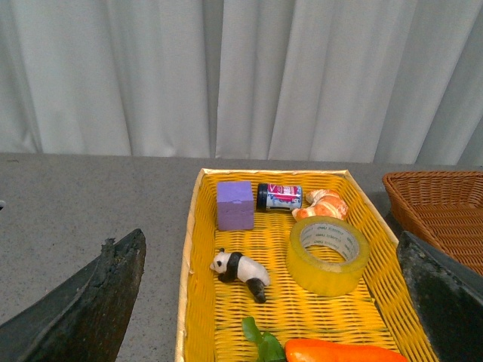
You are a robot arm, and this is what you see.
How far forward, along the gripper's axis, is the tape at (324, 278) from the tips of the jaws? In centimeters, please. 19.4 centimeters
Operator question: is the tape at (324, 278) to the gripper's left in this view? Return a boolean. False
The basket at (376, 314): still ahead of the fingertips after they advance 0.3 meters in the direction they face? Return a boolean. False
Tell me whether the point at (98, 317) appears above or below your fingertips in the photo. Below
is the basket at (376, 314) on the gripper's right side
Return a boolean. True
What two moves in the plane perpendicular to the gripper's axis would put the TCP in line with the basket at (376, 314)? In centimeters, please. 16.3 centimeters to the right, then 26.8 centimeters down
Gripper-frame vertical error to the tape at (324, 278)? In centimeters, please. 22.8 centimeters down
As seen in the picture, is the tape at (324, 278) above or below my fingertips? Below
